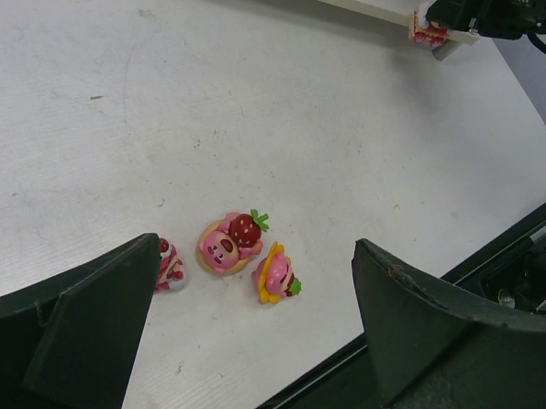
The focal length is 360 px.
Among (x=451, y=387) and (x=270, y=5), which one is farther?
(x=270, y=5)

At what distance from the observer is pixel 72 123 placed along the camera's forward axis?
348 mm

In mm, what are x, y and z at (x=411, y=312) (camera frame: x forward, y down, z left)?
(89, 26, -34)

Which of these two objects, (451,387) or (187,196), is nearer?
(451,387)

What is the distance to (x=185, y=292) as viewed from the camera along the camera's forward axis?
0.341 meters

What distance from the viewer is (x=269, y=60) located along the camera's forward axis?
0.464 m

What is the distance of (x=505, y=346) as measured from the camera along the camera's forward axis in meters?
0.054

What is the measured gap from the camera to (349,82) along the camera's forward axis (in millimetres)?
506

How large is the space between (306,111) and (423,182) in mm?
192

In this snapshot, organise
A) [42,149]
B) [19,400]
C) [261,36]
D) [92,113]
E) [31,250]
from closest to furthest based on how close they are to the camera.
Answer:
[19,400]
[31,250]
[42,149]
[92,113]
[261,36]

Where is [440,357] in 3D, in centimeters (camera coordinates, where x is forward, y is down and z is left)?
(7.4, 3.1, -3.4)

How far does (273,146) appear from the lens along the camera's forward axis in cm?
42.8

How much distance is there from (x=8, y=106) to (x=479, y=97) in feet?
2.190

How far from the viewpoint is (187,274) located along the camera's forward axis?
1.139ft

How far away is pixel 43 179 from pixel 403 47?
539mm

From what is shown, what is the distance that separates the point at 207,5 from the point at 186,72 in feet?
0.363

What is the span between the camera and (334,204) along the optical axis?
43.5cm

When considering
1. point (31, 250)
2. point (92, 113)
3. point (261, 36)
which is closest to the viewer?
point (31, 250)

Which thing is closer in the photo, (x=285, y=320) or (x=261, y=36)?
(x=285, y=320)

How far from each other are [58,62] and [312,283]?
35.1 centimetres

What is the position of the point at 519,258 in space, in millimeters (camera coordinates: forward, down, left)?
(512, 76, -350)

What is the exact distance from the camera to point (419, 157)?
0.513 meters

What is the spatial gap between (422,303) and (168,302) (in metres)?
0.291
